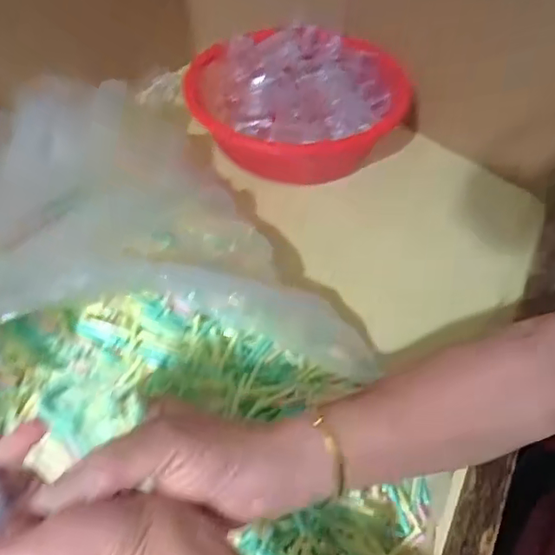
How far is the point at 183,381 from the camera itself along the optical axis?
39.8 centimetres

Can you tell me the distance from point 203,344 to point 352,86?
0.404 meters

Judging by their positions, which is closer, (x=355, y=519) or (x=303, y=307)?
(x=355, y=519)

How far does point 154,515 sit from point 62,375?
7.18 inches

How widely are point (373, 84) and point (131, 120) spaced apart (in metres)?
0.305

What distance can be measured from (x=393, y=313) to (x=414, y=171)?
6.75 inches

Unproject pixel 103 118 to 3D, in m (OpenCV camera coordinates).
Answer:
(-0.170, -0.156, 0.519)

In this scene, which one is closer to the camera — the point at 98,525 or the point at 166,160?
the point at 98,525

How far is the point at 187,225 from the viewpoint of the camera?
496mm

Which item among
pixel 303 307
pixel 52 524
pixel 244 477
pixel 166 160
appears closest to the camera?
pixel 52 524

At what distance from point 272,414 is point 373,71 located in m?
0.456

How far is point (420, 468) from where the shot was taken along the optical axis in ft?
1.079

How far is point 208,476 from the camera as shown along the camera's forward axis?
27.1 cm

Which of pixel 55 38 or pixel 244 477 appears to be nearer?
pixel 244 477

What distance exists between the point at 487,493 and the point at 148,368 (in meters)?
0.266

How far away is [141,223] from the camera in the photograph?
48.4cm

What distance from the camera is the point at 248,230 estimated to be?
20.53 inches

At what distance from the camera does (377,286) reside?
63.0cm

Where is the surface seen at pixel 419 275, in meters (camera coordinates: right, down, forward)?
(0.167, -0.003, 0.625)

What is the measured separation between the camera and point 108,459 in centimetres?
25.6

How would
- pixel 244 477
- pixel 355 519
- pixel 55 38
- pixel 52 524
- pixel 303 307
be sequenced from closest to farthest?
pixel 52 524, pixel 244 477, pixel 355 519, pixel 303 307, pixel 55 38

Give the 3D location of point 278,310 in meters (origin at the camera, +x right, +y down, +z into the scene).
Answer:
(0.001, 0.029, 0.460)

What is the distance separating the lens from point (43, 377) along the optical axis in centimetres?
39.6
